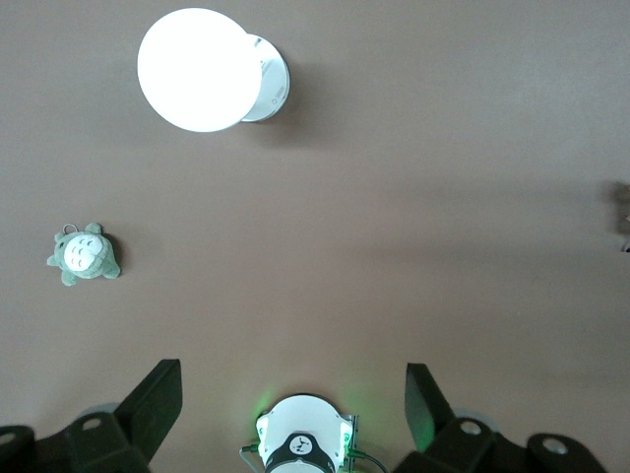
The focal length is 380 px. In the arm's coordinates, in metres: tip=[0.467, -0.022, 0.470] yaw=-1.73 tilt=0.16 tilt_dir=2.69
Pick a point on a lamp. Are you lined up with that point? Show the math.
Lamp: at (211, 76)
Going straight down, the gripper lands at: (324, 210)
Error right in the picture ≈ -0.101 m
Error up in the picture ≈ 0.169 m
Picture right, in the arm's axes = (cos(yaw), sin(yaw)) = (cos(-1.73), sin(-1.73)) = (-0.159, -0.987)
Picture up, in the arm's axes = (-sin(yaw), cos(yaw)) = (0.987, -0.159)
Move = error right * picture right + error up * picture up = -0.101 * (-0.159, -0.987) + 0.169 * (0.987, -0.159) = (0.183, 0.073) m
New position = tip + move = (0.467, -0.022) + (0.183, 0.073) = (0.650, 0.051) m
Length of the move = sqrt(0.183^2 + 0.073^2) = 0.197 m
Lined up (within 0.02 m)? 0.197 >= 0.02, so no
